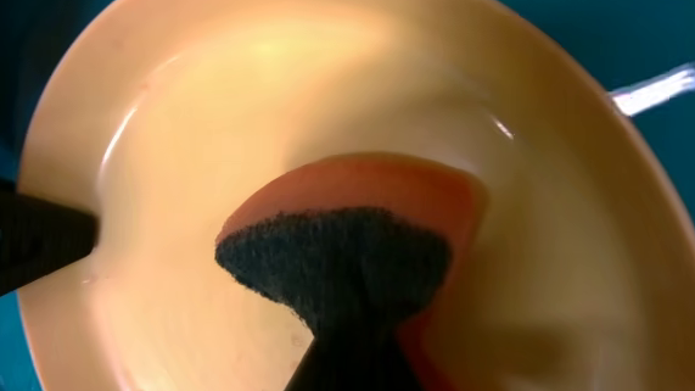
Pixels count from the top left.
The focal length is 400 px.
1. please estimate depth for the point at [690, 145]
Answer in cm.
8
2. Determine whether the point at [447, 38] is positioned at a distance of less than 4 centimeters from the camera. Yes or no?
no
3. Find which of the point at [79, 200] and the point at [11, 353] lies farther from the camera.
point at [11, 353]
